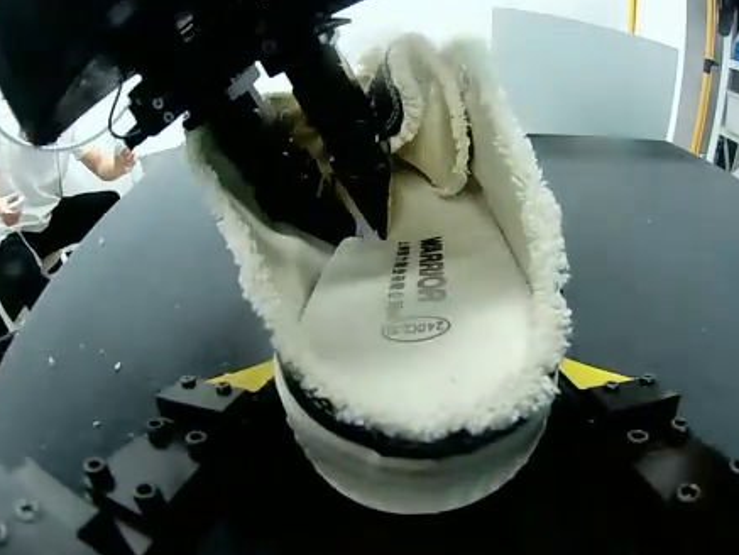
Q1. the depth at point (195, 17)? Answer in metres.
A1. It's 0.076 metres away.

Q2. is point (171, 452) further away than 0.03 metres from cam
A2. yes

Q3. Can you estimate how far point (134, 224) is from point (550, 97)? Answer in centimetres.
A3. Straight line: 42.2 centimetres.

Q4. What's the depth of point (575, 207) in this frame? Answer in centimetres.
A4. 20.2 centimetres.

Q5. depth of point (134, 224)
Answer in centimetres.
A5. 23.8 centimetres or so.

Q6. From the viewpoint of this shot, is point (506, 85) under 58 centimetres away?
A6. yes

